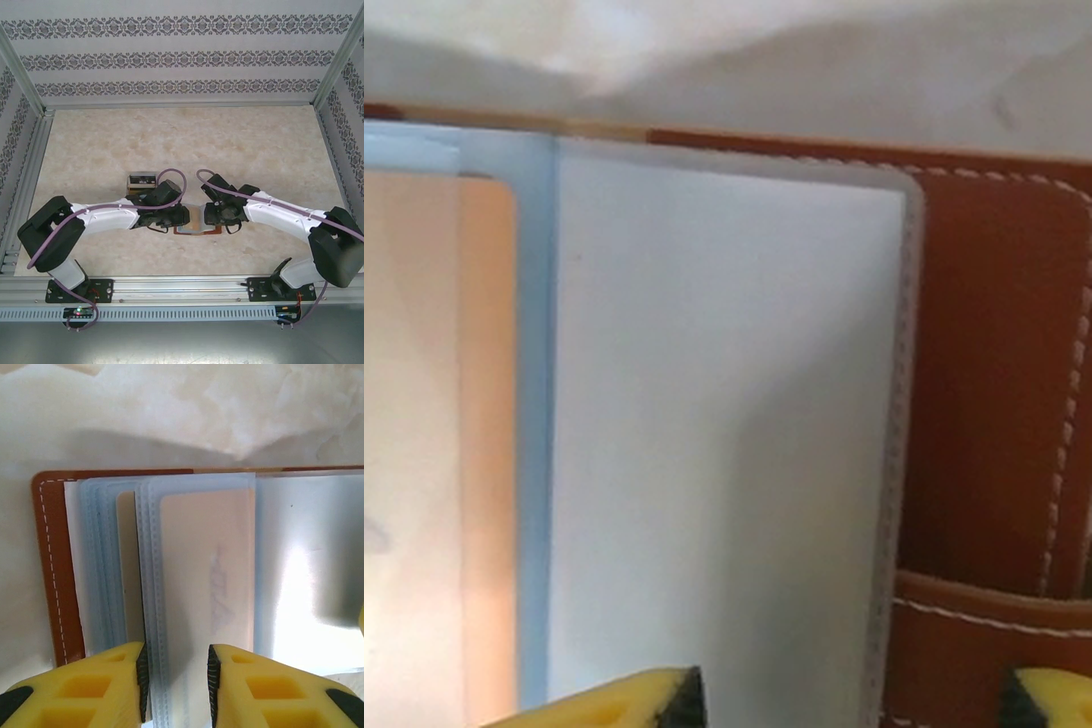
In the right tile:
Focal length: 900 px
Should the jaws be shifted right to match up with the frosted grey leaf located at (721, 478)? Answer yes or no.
No.
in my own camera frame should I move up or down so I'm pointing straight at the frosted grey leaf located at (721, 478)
Up.
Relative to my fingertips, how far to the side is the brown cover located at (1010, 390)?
Right: 0.016 m.
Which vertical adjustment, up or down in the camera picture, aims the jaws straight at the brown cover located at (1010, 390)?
Up.
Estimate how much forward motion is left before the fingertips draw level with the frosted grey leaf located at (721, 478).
About 0.012 m.
